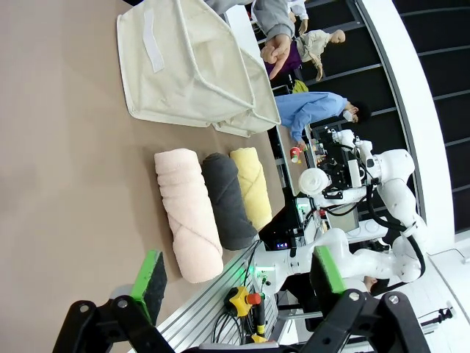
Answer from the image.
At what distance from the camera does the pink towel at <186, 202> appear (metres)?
0.401 metres.
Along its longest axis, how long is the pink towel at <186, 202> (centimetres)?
21.0 centimetres.
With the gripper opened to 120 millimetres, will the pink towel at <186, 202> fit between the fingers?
Yes.
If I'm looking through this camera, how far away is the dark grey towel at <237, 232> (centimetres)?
53.9 centimetres.
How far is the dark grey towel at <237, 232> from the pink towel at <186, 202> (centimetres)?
17.4 centimetres.
